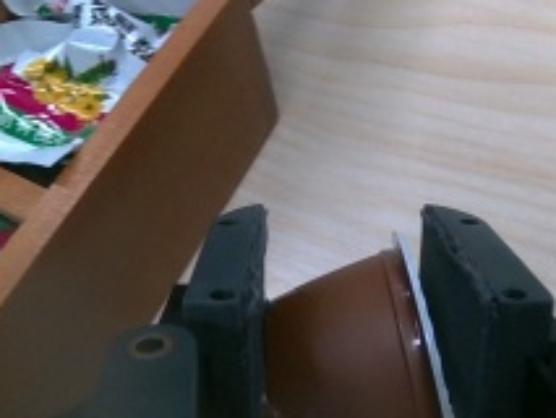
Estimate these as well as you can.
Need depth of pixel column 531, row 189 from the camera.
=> 14.9cm
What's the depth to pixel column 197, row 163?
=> 14.2cm
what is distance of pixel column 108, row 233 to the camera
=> 12.0cm
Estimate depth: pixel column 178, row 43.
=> 12.4cm
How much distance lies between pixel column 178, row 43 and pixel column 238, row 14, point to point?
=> 1.9cm
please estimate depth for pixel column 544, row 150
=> 15.3cm
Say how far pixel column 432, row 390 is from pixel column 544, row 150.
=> 9.8cm
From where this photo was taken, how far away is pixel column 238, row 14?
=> 13.4cm
